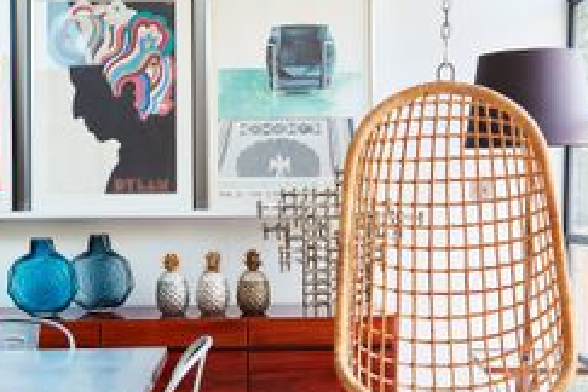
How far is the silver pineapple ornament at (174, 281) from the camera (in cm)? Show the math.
Opposite edges: (172, 252), (172, 317)
True size: about 27.1 cm
Size in pixels = 317 - 252 = 65 px
Focal length: about 920 px
Depth = focal length * true size / size in pixels = 920 * 27.1 / 65 = 383.6 cm
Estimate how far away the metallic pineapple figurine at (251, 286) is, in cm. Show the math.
Opposite edges: (253, 248), (253, 316)
True size: about 28.3 cm
Size in pixels = 316 - 248 = 68 px
Depth = focal length * true size / size in pixels = 920 * 28.3 / 68 = 382.9 cm
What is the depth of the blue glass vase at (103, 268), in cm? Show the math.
Opposite edges: (103, 234), (103, 311)
True size: about 32.9 cm
Size in pixels = 311 - 234 = 77 px
Depth = focal length * true size / size in pixels = 920 * 32.9 / 77 = 393.1 cm
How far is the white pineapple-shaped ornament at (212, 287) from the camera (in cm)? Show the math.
Opposite edges: (212, 249), (212, 317)
True size: about 28.1 cm
Size in pixels = 317 - 249 = 68 px
Depth = focal length * true size / size in pixels = 920 * 28.1 / 68 = 380.2 cm
